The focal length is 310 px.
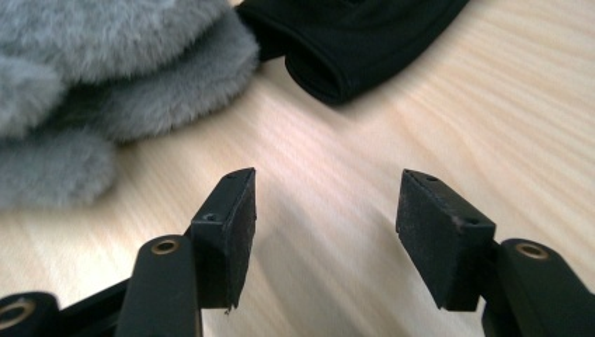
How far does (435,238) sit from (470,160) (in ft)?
0.226

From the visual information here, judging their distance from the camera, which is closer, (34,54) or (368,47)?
(34,54)

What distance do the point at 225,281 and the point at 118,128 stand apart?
9.2 centimetres

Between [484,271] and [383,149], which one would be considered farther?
[383,149]

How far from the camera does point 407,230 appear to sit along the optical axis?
0.089 m

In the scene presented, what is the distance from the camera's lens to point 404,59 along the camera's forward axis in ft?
0.469

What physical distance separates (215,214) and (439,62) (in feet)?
0.463

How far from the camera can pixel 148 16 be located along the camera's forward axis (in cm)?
10.2

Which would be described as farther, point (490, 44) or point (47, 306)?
point (490, 44)

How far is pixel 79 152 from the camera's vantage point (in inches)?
4.37

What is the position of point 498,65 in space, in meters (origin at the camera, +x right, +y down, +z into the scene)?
(0.103, -0.053, 0.153)

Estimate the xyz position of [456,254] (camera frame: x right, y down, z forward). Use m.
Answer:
(0.035, 0.019, 0.067)

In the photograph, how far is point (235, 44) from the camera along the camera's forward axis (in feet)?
0.442

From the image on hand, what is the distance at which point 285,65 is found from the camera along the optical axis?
15.3cm

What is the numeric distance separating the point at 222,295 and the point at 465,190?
10.1 centimetres

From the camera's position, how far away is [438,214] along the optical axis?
73mm

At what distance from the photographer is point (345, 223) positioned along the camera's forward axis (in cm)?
11.6
